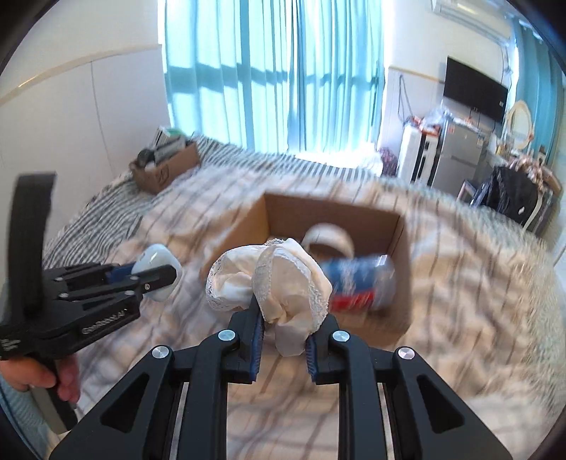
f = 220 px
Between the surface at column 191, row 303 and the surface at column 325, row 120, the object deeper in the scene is the surface at column 325, row 120.
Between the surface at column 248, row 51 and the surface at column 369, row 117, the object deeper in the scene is the surface at column 369, row 117.
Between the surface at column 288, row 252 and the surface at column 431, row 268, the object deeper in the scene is the surface at column 431, row 268.
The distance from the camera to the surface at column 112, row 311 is 95mm.
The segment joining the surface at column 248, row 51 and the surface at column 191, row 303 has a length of 1584mm.
